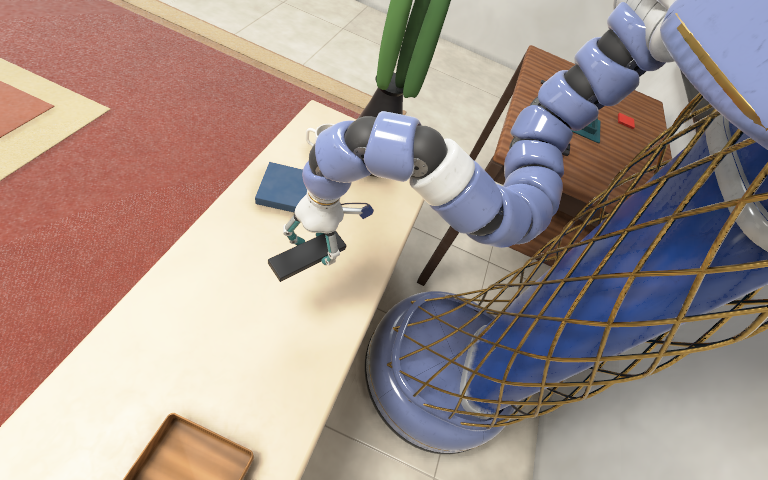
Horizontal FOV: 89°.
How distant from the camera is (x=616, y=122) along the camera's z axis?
141.1 cm

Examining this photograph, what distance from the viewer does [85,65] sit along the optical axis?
203.5 centimetres

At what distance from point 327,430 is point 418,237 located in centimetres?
96.4

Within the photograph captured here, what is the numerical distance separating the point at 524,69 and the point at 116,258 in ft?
5.644

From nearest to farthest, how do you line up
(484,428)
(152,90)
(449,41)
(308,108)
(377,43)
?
(484,428)
(308,108)
(152,90)
(377,43)
(449,41)

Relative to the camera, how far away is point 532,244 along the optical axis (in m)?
1.213

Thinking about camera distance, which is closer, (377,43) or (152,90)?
(152,90)

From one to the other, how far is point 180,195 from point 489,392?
1.486 meters

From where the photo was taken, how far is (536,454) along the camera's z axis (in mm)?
1452

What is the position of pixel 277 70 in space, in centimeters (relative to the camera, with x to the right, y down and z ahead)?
(-65.8, -104.8, 240.1)

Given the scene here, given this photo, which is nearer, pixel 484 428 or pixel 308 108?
pixel 484 428

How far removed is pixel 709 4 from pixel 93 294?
69.30 inches

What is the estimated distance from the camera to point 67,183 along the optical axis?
1.622 m

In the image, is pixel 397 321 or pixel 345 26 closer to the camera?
pixel 397 321

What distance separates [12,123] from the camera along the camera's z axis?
5.608ft

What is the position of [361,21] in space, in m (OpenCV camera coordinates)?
(-0.176, -1.712, 3.042)

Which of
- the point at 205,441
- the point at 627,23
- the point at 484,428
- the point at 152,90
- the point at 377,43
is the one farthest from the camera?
the point at 377,43

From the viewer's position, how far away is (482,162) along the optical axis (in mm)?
2387

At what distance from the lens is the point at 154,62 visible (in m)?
2.173

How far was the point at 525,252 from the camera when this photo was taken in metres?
1.219

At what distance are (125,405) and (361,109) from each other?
6.550 feet

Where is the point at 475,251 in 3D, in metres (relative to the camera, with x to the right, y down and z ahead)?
(0.463, 0.058, 1.964)

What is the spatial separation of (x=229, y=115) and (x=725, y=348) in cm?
219.8
